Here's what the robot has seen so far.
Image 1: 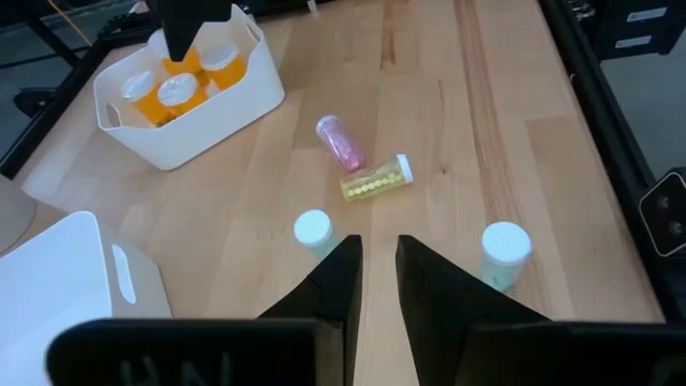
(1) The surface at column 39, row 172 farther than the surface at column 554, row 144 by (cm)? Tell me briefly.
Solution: Just about 17.9 cm.
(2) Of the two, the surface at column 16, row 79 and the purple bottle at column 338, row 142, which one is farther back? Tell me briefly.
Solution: Farther: the surface at column 16, row 79
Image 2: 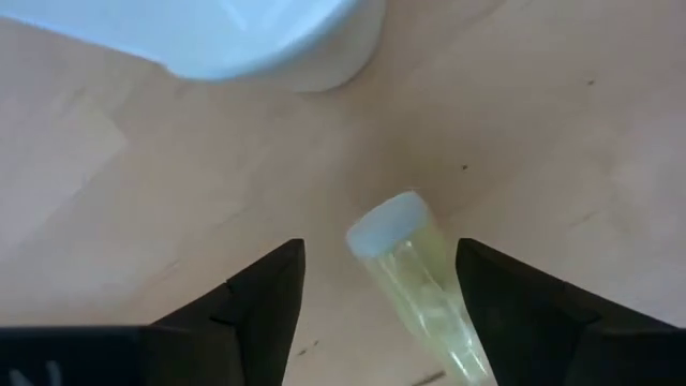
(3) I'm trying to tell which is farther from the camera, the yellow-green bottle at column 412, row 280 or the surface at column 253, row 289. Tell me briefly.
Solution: The yellow-green bottle at column 412, row 280 is further away.
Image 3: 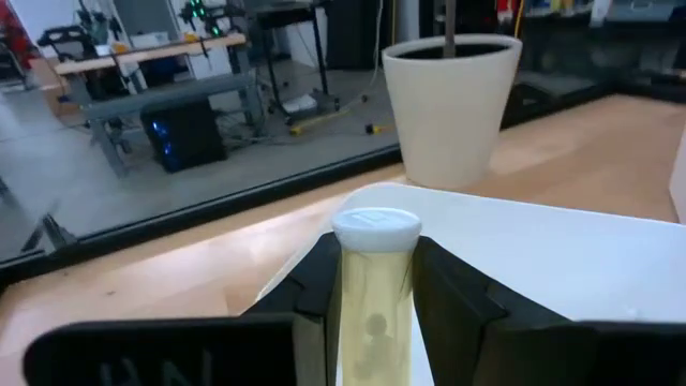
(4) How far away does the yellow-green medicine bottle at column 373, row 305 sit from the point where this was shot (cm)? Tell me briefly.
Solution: Maybe 9.7 cm.
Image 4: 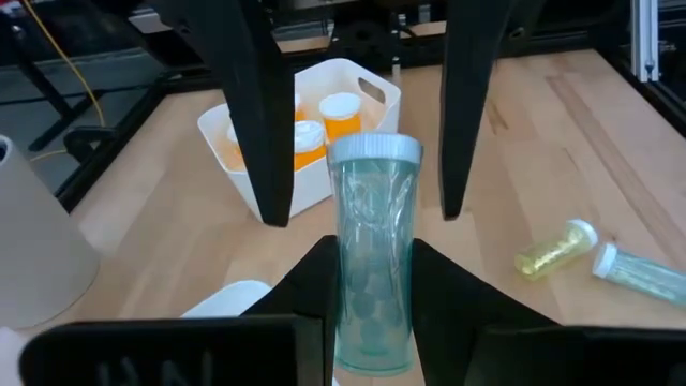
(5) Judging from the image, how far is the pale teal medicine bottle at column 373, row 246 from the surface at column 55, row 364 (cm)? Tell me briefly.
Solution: Approximately 6.8 cm.
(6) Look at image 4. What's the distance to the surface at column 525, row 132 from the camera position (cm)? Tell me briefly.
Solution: About 41.1 cm.
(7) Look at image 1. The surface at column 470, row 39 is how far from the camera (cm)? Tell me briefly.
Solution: 41.1 cm or so.
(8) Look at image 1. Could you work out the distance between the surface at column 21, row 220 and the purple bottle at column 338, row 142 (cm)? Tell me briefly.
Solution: Just about 40.1 cm.
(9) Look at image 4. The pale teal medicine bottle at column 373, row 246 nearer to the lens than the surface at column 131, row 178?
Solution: Yes.
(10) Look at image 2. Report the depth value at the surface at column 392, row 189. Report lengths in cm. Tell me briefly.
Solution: The depth is 12.1 cm.
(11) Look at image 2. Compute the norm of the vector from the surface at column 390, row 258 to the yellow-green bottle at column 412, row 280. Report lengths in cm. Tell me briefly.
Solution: Around 1.1 cm.
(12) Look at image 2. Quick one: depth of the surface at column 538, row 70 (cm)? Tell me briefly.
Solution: 10.9 cm from the camera.
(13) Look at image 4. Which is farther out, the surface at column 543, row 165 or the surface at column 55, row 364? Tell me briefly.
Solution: The surface at column 543, row 165 lies farther out.
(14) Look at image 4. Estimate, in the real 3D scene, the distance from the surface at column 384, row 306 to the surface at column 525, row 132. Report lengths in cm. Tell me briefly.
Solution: Somewhere around 39.3 cm.
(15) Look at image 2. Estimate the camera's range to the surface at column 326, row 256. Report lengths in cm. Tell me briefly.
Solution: About 12.8 cm.
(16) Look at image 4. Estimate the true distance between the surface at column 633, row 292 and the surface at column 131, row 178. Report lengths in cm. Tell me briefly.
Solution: Approximately 55.8 cm.
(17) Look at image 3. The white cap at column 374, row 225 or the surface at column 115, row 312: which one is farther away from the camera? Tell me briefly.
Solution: It would be the surface at column 115, row 312.
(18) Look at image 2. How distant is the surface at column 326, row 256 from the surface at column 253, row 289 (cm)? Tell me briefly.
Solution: roughly 5.8 cm
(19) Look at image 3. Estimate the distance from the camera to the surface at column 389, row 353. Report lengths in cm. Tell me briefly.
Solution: Maybe 10.0 cm.
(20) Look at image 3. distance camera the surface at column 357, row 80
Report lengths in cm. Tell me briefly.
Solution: 430.5 cm from the camera.
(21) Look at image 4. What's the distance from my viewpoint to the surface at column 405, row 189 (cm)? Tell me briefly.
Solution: It's about 9.4 cm away.
